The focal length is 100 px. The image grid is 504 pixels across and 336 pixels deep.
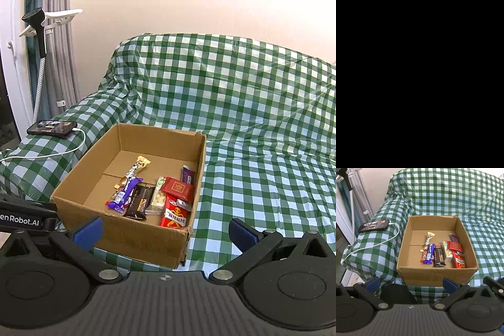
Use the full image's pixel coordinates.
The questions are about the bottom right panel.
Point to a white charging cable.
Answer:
[379,244]

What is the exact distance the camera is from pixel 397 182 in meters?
0.613

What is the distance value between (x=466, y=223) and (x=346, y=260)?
76.0 cm

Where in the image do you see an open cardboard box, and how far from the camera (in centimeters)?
[431,275], 31.3 centimeters

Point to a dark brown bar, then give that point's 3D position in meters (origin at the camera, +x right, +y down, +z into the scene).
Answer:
(438, 257), at (0.082, 0.023, 0.415)

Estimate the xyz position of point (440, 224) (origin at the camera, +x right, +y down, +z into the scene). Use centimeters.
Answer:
(12.0, -15.8, 53.4)

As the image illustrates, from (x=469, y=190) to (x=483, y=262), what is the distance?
588 millimetres

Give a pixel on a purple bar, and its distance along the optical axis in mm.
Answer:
(429, 254), 413 mm

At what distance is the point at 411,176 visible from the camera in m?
0.587

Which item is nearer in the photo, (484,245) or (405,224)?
(484,245)

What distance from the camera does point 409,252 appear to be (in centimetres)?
46.7

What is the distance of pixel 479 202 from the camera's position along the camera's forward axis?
0.629 metres

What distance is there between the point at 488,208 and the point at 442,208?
0.448 meters

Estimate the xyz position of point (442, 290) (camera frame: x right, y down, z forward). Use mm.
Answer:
(94, 158, 371)

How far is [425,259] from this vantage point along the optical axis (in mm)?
416

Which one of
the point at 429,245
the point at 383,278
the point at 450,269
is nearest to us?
the point at 450,269

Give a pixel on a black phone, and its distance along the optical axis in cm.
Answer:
(374, 227), 39.4 cm

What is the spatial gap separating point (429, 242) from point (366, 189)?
957 mm

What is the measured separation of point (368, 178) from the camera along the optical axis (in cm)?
67.7

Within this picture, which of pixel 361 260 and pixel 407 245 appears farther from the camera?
pixel 407 245

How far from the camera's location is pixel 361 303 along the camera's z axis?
2.02 inches

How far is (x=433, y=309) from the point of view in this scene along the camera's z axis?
0.056 meters

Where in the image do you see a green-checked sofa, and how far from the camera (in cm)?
(485, 206), 62.9 cm
